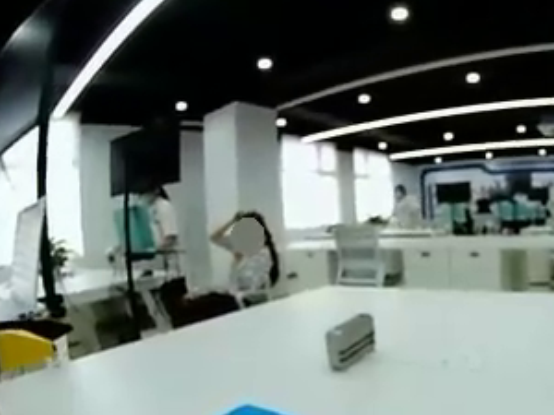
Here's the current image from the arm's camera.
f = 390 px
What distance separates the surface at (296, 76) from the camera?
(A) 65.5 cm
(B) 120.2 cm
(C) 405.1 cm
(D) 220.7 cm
(C) 405.1 cm

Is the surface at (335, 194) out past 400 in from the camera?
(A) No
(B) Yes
(A) No

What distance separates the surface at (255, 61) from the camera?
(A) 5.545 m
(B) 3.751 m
(B) 3.751 m

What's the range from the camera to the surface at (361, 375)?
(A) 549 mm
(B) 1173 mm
(A) 549 mm

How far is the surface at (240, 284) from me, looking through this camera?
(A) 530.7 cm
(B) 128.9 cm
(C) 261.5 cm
(C) 261.5 cm

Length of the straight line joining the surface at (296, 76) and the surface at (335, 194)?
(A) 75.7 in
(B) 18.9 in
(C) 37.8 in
(A) 75.7 in

